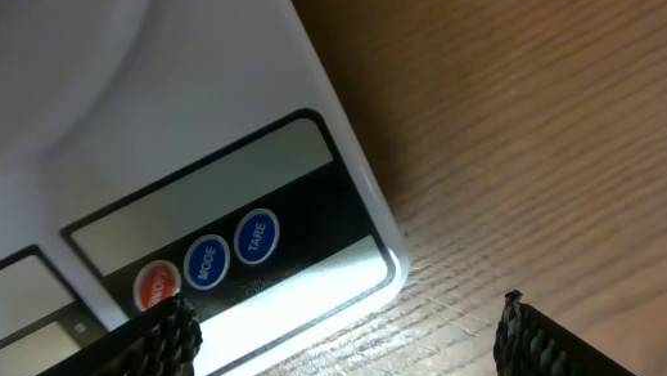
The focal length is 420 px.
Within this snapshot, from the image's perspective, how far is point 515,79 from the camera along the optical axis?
13.0 centimetres

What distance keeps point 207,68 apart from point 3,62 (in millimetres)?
37

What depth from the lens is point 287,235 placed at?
110mm

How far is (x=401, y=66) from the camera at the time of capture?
125mm

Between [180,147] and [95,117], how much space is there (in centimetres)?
1.9

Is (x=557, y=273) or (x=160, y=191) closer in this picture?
(x=160, y=191)

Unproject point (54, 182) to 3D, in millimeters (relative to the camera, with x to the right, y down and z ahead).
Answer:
(-63, -1, 97)

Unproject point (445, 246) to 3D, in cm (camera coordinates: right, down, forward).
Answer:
(3.7, 1.9, 13.6)

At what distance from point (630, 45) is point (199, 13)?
0.443 feet

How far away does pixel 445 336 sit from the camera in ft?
0.47

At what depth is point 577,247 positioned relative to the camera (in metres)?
0.14

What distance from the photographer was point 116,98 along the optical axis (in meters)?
0.09

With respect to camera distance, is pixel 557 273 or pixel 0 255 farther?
pixel 557 273

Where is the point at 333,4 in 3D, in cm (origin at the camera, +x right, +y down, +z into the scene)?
(0.0, -5.3, 12.0)

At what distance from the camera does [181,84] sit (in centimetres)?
9.6

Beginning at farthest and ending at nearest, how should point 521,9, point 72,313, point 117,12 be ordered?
point 521,9 > point 72,313 > point 117,12

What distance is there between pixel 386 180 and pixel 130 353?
0.08 meters

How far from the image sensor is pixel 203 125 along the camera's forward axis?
9.9cm

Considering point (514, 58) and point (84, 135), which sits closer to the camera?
point (84, 135)

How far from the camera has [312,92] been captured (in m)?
0.10

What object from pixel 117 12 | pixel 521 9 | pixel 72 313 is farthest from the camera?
pixel 521 9

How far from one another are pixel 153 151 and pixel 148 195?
1.1 centimetres

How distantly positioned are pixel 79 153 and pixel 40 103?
15 mm
